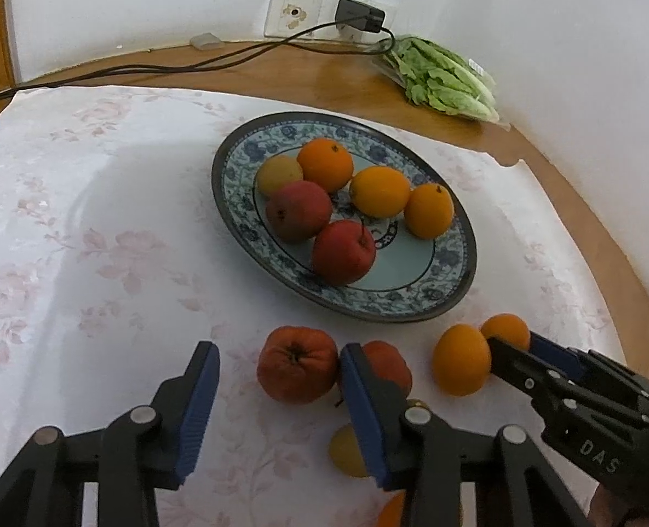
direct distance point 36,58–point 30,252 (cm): 27.4
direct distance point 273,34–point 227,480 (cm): 49.7
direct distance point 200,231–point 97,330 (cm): 7.4
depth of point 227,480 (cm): 10.5
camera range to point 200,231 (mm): 168
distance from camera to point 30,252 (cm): 12.2
